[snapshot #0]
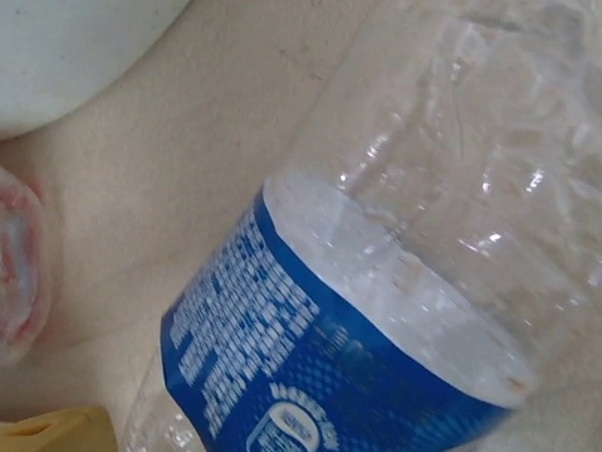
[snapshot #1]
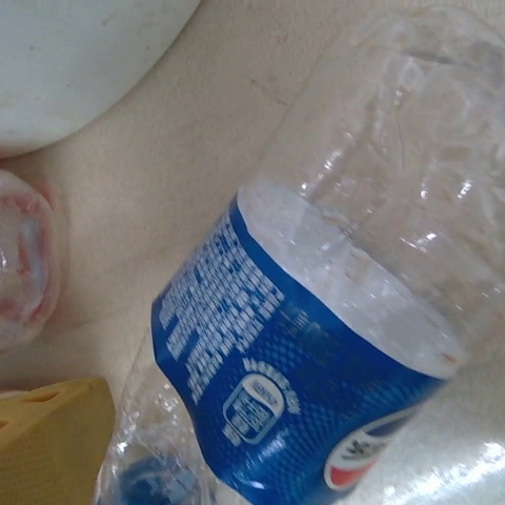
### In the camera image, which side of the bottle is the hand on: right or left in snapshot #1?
Left

